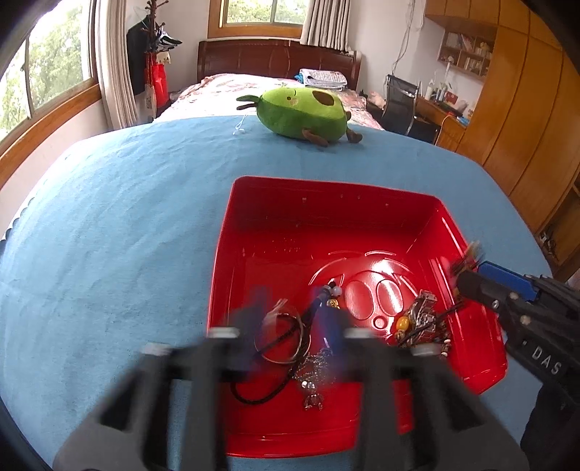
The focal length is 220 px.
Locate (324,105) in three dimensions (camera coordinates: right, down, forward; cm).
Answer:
(6.4, -25.1, 36.5)

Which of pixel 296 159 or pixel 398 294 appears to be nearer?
pixel 398 294

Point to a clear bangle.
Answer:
(282,337)

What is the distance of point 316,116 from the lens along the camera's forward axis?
14.41 inches

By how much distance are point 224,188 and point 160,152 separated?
0.645 feet

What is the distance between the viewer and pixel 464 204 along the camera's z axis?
0.362 metres

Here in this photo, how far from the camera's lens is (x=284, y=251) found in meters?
0.244

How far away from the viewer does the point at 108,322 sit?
0.159 m

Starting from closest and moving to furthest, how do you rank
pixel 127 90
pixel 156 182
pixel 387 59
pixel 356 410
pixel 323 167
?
pixel 356 410 → pixel 156 182 → pixel 323 167 → pixel 127 90 → pixel 387 59

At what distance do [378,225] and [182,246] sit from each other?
0.237 metres

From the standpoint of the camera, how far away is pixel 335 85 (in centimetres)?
176.4

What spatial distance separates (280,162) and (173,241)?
21.2 centimetres

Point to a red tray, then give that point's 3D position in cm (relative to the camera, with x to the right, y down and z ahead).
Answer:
[326, 203], at (4.0, -3.9, 24.4)

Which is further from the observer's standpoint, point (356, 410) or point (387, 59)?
point (387, 59)

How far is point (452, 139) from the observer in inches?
61.69

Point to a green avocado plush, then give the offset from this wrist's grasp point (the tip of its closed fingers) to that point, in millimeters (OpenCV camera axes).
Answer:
[304, 112], offset (26, -266, 231)

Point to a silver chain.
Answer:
(311, 376)

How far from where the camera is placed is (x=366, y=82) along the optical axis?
210.3 centimetres

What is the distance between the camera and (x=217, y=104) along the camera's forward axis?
54.55 inches

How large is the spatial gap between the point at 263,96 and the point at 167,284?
362 millimetres

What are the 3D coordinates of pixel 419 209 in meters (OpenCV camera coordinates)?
(0.165, -0.038, 0.251)
